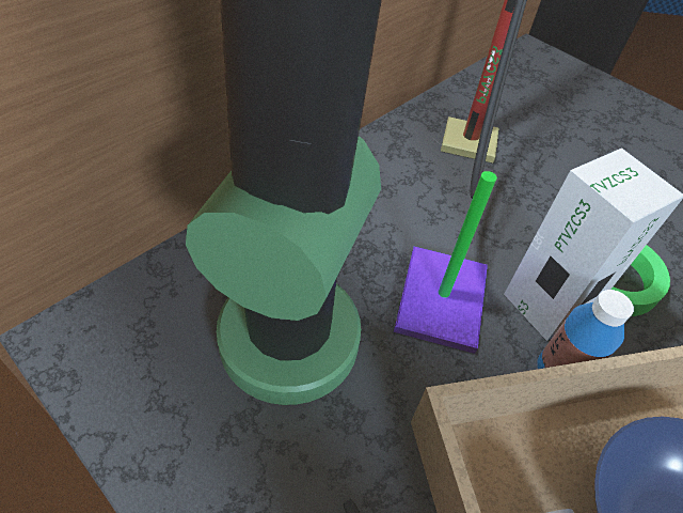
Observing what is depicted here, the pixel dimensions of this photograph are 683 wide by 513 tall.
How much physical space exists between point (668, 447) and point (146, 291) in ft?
1.76

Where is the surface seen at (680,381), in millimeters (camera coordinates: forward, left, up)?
(550, -347, -127)

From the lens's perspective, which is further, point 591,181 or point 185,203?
point 185,203

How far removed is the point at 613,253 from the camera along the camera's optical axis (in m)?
0.47

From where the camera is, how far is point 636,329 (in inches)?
23.68

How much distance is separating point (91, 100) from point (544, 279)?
1.506 feet

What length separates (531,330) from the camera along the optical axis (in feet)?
1.94

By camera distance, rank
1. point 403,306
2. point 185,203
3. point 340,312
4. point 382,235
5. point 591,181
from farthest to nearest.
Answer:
point 382,235
point 185,203
point 403,306
point 340,312
point 591,181

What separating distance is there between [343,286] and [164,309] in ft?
0.64

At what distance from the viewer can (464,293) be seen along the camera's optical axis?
0.60 meters

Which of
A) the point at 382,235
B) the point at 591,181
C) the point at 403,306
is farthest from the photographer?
the point at 382,235

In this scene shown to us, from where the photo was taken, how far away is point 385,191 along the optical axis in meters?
0.71

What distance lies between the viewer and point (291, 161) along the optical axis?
1.034 feet

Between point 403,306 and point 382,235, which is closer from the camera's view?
point 403,306

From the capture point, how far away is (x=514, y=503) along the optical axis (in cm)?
47.0

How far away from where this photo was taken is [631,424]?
1.550 ft

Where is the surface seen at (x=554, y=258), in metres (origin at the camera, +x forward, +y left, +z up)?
(0.527, -0.209, -0.002)

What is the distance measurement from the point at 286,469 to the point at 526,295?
0.31 m

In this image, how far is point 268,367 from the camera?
500mm

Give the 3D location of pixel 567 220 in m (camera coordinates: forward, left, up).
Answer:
(0.495, -0.209, 0.033)

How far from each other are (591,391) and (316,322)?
0.28 m

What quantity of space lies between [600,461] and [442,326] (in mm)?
188

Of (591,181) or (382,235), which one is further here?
(382,235)
